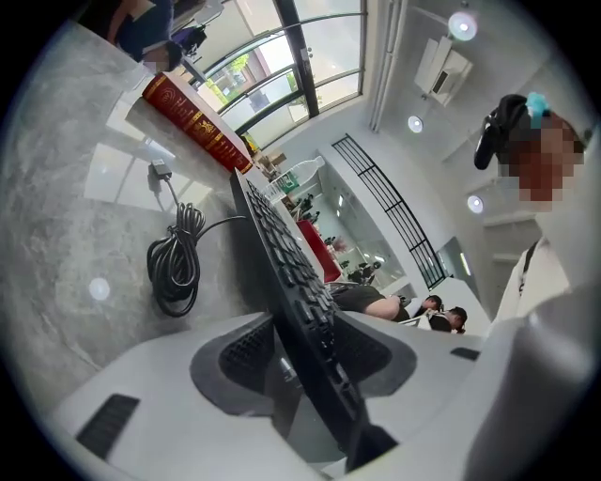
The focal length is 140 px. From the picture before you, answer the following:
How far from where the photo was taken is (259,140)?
10.561 feet

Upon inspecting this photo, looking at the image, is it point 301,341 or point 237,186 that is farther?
point 237,186

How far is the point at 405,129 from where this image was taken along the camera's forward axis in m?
3.395

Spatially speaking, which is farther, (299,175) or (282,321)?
(299,175)

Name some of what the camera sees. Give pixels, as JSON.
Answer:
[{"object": "cable", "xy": [174, 258]}]

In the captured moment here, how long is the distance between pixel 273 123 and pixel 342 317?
4.284 m

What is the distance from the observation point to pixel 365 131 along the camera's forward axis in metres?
3.789

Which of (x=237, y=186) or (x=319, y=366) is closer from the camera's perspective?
(x=319, y=366)

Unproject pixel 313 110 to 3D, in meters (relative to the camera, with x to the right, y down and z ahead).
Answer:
(0.295, -3.570, 3.056)

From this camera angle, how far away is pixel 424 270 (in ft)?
11.127

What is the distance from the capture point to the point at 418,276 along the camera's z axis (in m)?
3.392

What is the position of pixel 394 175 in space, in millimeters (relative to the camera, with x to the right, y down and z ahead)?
(2751, -1958, 3562)

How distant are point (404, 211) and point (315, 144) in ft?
10.868

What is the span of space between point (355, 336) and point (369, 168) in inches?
187.36

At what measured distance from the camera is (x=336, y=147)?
13.357 feet

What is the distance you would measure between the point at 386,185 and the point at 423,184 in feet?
4.010

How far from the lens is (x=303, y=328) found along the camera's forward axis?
8.8cm

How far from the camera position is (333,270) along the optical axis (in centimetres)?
150.0
